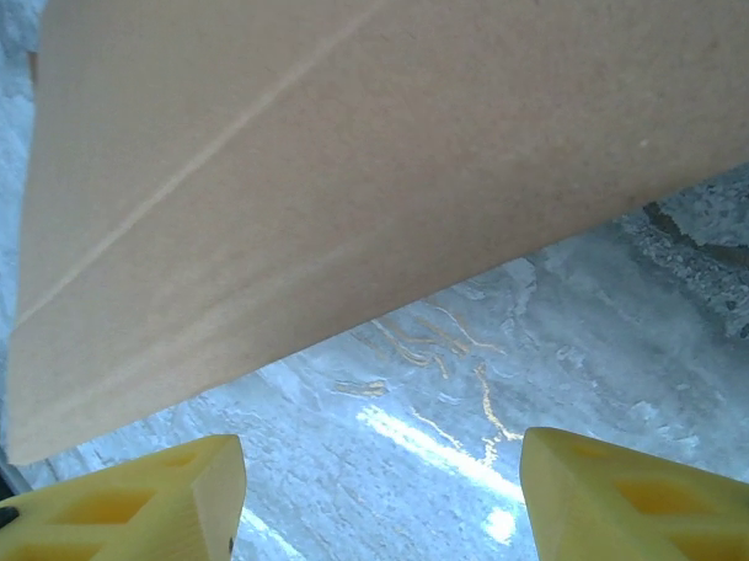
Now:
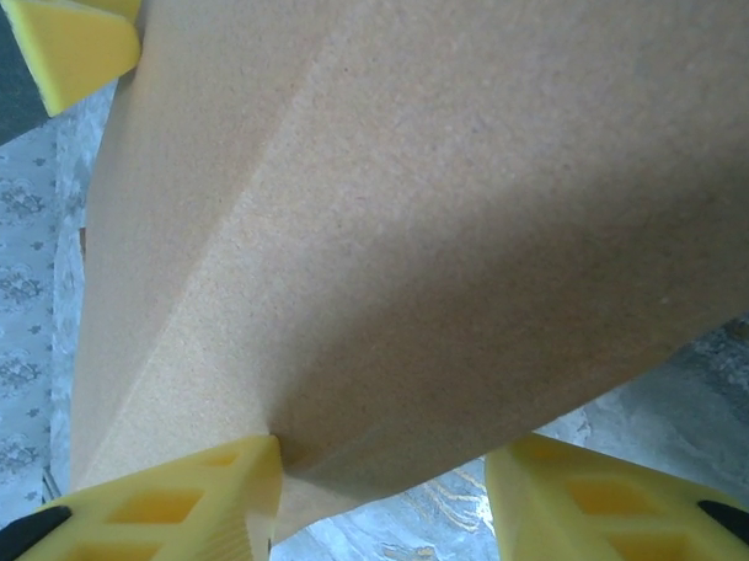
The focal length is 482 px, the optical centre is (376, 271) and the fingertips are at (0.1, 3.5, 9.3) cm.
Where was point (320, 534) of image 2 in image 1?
[272, 377]
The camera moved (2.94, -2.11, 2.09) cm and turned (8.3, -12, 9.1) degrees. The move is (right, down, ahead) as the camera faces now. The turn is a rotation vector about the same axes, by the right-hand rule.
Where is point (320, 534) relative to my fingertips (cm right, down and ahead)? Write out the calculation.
In image 1: (272, 377)
Lens distortion: small
Corrected for the turn = (272, 377) rotated by (-8.3, 12, -9.1) degrees = (396, 458)
Shift in x = 396 - 320 = 76 px
Pixels from centre = 396 - 376 = 20 px
Depth = (focal length * move right - pixels from centre * move ahead) / shift = (482 * 2.94 - 20 * 2.09) / 76 = (1417.08 - 41.8) / 76 = 1375.28 / 76 = 18.1 cm
Right of the camera = (x - centre x) * depth / focal length = (320 - 376) * 18.1 / 482 = -2.1 cm
Down from the camera = (y - centre y) * depth / focal length = (534 - 271) * 18.1 / 482 = 9.9 cm
From the fingertips = (right, down, depth) - fingertips = (-2.1, 9.9, 18.1) - (0.1, 3.5, 9.3) = (-2.2, 6.4, 8.8) cm
Between the fingers? no
